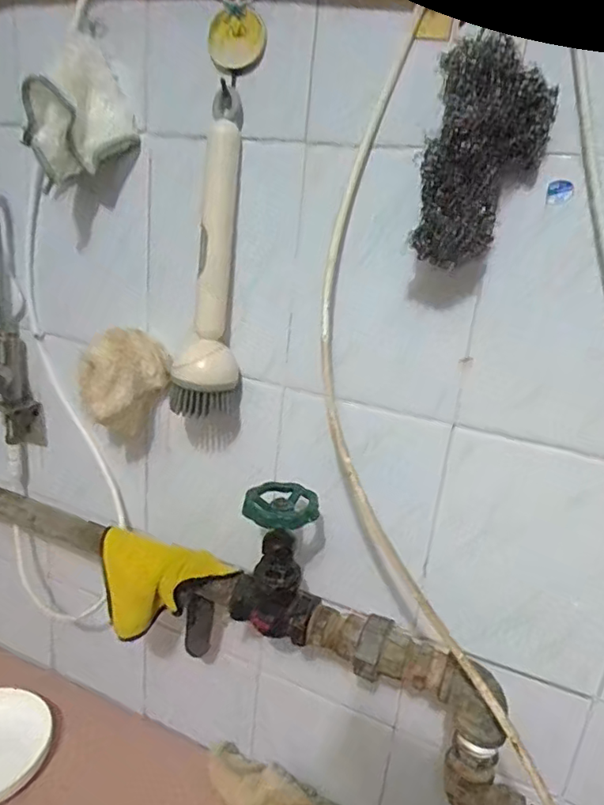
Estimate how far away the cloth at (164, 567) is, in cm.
53.1
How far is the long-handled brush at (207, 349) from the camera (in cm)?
47.1
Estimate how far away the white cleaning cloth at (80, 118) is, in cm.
48.3
